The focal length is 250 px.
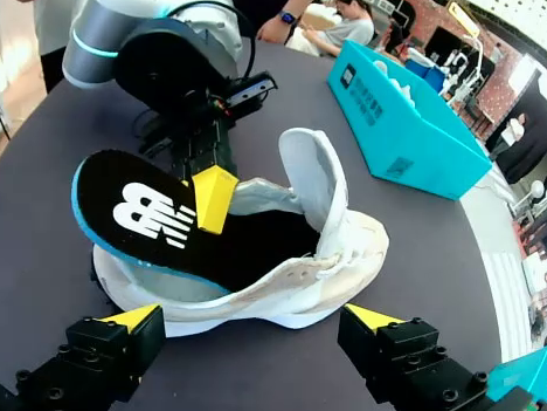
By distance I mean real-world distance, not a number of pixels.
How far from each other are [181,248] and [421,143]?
384mm

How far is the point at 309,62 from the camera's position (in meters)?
0.673

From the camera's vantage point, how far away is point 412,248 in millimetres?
342

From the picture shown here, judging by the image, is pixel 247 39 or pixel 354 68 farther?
pixel 247 39

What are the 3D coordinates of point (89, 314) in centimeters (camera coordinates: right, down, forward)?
(-16.9, 10.0, 16.5)

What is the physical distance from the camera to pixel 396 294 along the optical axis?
11.17 inches

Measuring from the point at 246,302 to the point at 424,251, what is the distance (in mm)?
341

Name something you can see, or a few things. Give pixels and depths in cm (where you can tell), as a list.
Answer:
- insole (150,217): 11.0 cm
- tongue (312,171)
- shoe (331,259)

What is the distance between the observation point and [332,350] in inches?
8.64

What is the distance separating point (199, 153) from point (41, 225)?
22.1 centimetres

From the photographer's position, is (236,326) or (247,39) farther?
(247,39)

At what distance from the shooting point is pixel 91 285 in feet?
0.594

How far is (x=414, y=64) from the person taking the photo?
8.510ft

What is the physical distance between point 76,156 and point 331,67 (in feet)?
2.500

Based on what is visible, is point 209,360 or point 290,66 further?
point 290,66

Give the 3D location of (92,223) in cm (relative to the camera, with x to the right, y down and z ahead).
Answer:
(-7.3, 0.6, 8.0)

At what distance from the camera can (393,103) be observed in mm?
359

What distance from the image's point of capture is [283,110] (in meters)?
0.442
